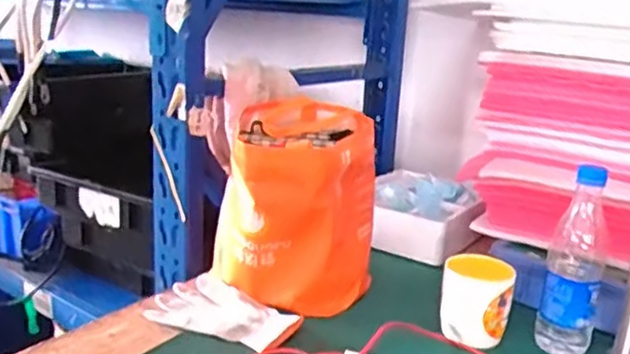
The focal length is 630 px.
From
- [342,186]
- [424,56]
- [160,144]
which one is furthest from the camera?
[424,56]

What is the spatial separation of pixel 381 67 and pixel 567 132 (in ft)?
1.553

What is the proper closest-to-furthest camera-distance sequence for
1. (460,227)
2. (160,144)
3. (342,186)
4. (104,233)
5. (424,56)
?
(342,186), (160,144), (460,227), (104,233), (424,56)

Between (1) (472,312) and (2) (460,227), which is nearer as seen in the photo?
(1) (472,312)

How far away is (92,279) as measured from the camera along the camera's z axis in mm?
1221

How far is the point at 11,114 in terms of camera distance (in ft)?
2.743

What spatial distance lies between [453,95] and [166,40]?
2.034 ft

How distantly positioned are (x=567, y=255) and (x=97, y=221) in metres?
0.755

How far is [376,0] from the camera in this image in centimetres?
126.3

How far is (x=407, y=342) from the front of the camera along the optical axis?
0.724m

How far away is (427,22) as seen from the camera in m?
1.231

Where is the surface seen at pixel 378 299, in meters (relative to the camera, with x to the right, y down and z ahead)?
(0.105, 0.202, 1.038)

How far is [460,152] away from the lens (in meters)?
1.257

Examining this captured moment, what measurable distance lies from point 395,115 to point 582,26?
1.531 feet

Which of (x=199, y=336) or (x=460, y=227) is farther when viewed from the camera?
(x=460, y=227)

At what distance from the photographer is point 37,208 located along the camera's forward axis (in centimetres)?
121.8

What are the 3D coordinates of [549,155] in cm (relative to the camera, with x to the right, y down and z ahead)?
(35.5, -3.3, 95.4)

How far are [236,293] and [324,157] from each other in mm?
224

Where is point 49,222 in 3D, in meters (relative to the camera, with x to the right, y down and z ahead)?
(-0.505, 0.087, 1.200)

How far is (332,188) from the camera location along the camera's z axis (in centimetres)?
76.6

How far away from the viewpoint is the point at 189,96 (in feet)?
2.777

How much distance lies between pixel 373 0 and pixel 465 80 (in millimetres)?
245

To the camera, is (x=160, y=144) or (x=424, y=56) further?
(x=424, y=56)
